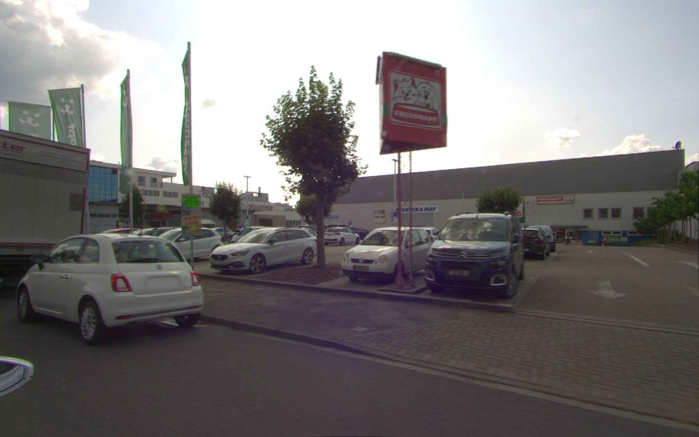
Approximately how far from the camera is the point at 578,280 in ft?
32.8

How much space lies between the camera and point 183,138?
1174cm

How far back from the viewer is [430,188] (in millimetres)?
65691

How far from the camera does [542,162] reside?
184 ft

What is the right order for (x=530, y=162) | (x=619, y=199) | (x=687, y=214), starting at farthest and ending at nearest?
(x=530, y=162) → (x=619, y=199) → (x=687, y=214)

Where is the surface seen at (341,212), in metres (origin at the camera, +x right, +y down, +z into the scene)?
(-1.74, -2.59, 76.27)

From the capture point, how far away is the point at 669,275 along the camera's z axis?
11.2 metres

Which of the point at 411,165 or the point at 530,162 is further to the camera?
the point at 530,162

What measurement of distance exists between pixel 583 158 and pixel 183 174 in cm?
5835

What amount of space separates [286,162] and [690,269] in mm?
15329

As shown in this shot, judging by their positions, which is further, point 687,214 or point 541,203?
point 541,203

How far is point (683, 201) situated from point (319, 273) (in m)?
30.8

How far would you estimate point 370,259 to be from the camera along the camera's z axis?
9.28 meters

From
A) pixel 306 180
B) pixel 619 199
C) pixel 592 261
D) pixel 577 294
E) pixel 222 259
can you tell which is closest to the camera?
pixel 577 294

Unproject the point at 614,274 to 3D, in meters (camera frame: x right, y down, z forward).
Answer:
(8.41, 1.51, 11.35)

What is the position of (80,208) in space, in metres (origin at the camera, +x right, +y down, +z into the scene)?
(-7.08, -0.43, 9.38)

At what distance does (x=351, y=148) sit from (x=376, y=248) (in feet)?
13.6

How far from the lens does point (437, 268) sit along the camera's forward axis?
7.52 metres

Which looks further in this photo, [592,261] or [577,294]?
[592,261]

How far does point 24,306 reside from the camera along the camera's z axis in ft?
19.7

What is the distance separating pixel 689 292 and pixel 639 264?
296 inches

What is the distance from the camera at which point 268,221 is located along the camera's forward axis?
79.9m

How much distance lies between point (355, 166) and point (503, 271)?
6.16 m
